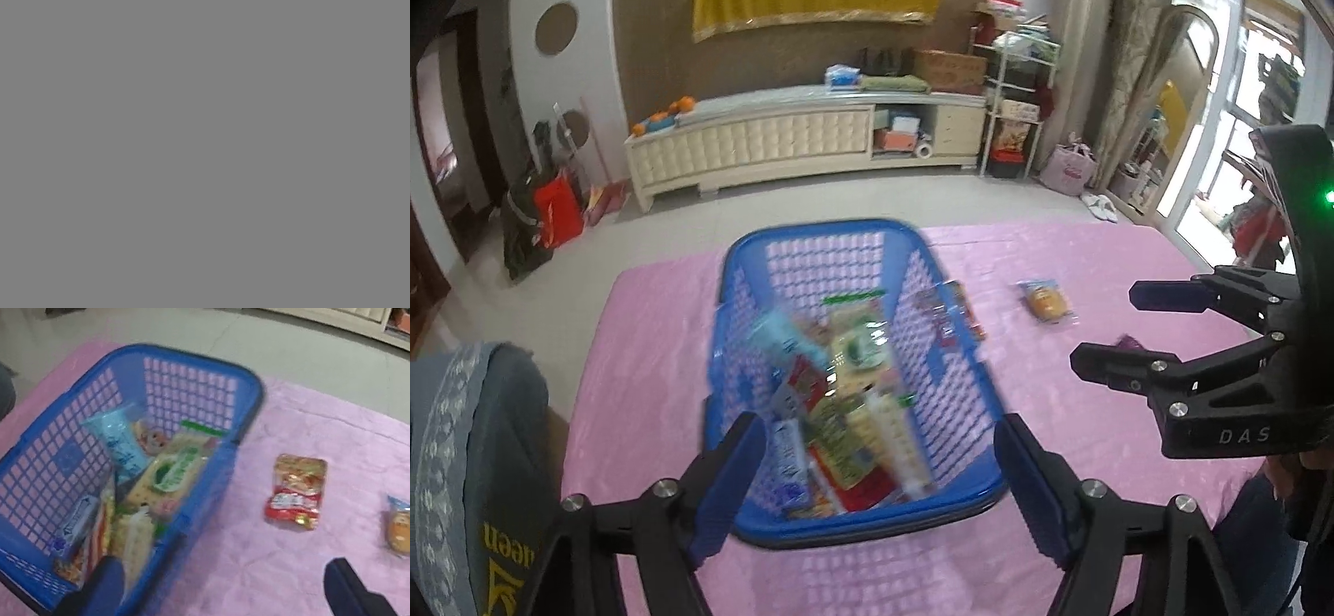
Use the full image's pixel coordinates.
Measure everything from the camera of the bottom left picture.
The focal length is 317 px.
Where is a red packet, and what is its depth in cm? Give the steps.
Pixel: (295, 491)
Endpoints: (273, 485), (322, 496)
Size in the image = sqrt((322 - 273)^2 + (496 - 485)^2) = 50 px
Real size ≈ 5.8 cm
Distance from the camera = focal length * real size / size in the image = 317 * 5.8 / 50 = 36.8 cm
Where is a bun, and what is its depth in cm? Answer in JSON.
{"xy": [407, 530], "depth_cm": 30.2}
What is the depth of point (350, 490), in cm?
35.9
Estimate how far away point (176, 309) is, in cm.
149.3
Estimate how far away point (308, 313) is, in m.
1.359
